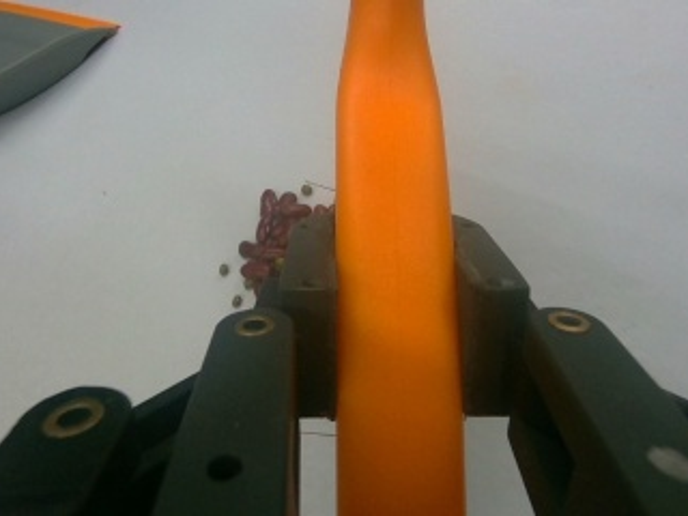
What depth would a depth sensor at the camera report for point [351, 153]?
Approx. 75 millimeters.
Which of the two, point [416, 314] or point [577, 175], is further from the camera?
Point [577, 175].
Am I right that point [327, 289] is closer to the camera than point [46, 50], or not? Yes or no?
Yes.
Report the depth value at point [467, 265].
Approx. 80 millimeters.
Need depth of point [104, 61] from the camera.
Approx. 332 millimeters.
